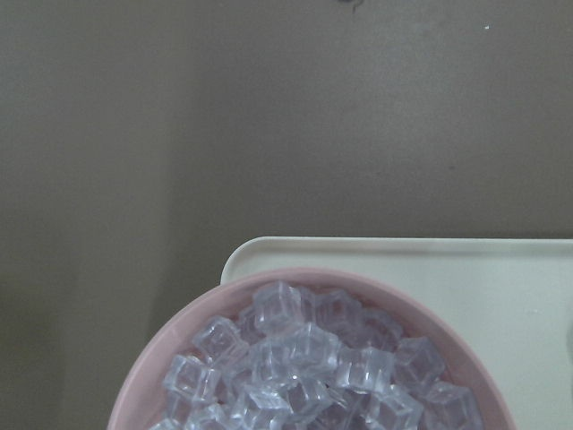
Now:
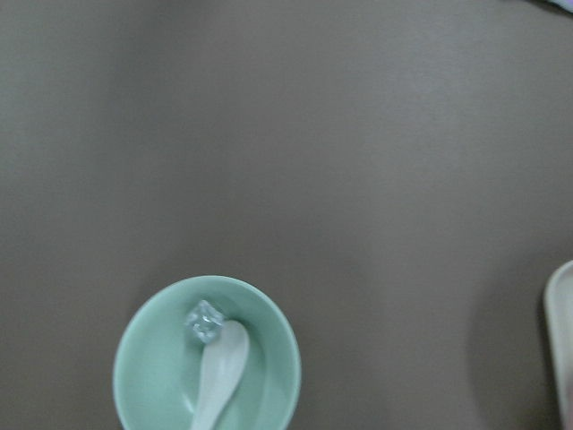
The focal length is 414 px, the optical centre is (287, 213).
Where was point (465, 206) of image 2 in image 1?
[176, 177]
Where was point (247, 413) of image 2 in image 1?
out of view
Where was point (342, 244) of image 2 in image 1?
[54, 209]
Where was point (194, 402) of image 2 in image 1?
out of view
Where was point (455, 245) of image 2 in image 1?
[159, 215]
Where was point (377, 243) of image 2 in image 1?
[87, 209]
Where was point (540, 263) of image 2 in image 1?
[234, 238]
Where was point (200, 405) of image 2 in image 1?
out of view
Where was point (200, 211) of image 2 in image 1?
out of view
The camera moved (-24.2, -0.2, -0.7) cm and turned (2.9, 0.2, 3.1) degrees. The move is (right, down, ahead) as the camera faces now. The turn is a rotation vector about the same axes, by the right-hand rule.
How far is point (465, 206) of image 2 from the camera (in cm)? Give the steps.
Same point in image 1: (176, 177)
Lens distortion: small
Corrected for the turn = (176, 177) rotated by (-2.9, -0.2, -3.1) degrees = (174, 204)
Shift in x = 174 − 465 = -291 px
Pixels from centre = 174 − 287 = -113 px
Depth = (focal length × move right − pixels from centre × move ahead) ÷ shift = (414 × (-24.2) − (-113) × (-0.7)) ÷ (-291) = (-10018.8 − 79.1) ÷ (-291) = -10097.9 ÷ (-291) = 34.7 cm
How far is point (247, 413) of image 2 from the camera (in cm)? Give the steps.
Same point in image 1: out of view, so can't triangulate
Depth ≈ 31.5 cm
